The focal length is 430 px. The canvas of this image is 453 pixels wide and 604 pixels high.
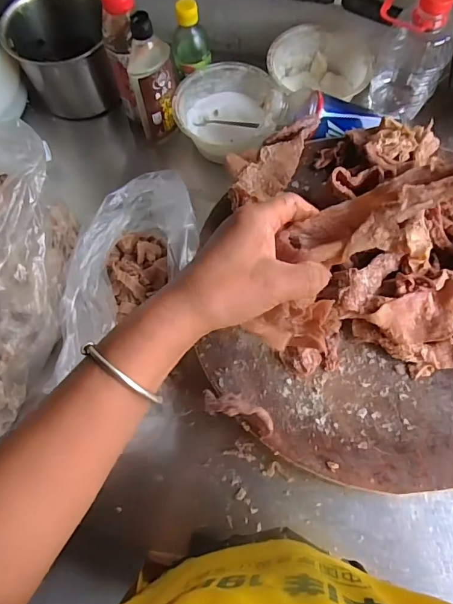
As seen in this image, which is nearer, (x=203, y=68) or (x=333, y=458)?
(x=333, y=458)

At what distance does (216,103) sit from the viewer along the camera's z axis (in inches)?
27.55

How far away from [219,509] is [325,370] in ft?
0.685

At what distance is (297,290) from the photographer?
270 millimetres

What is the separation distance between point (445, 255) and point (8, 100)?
700 mm

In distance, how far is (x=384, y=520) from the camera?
503 mm

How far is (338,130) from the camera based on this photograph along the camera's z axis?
0.614m

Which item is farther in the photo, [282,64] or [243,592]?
[282,64]

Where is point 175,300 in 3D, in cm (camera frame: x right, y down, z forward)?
(-3.0, -0.1, 25.5)

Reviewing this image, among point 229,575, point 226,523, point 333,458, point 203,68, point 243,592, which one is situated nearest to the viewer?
point 243,592

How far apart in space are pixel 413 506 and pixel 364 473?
0.114 meters

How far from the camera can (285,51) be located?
0.711 m

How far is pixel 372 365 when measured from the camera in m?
0.495

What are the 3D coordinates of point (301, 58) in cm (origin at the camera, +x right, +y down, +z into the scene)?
(12.7, -41.3, 73.3)

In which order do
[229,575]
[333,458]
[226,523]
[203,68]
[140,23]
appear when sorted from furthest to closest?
[203,68]
[140,23]
[226,523]
[333,458]
[229,575]

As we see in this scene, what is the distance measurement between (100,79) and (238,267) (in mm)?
599

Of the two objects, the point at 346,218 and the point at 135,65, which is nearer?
the point at 346,218

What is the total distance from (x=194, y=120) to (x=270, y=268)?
0.509 metres

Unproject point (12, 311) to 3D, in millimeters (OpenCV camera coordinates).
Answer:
(-264, 12, 529)

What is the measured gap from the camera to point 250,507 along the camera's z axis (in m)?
0.510

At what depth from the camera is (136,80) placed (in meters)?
0.610

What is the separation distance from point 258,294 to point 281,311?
38mm

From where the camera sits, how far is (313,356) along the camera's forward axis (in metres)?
0.488
